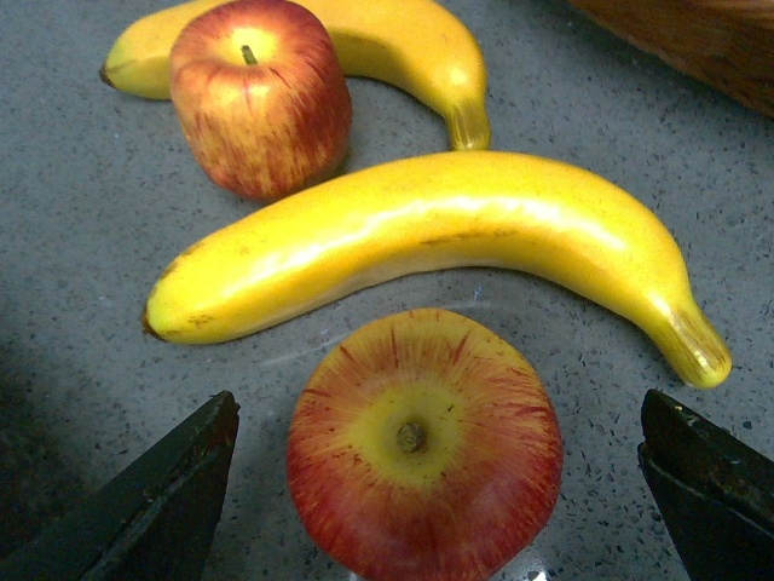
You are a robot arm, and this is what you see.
I need the approach-axis distance from the fingertips to the banana at (541, 217). No need to be exact. Answer in a sentence.
Answer: The forward distance from the fingertips along the gripper's pointing direction to the banana at (541, 217) is 3 inches.
Which way, up or down in its own camera frame, should the end effector shift to point directly at the apple at (426, 438)? Answer in a sentence.
Answer: To be aimed dead at the apple at (426, 438), I should move in my camera view down.
is the banana at (541, 217) on the gripper's right side
Answer: yes
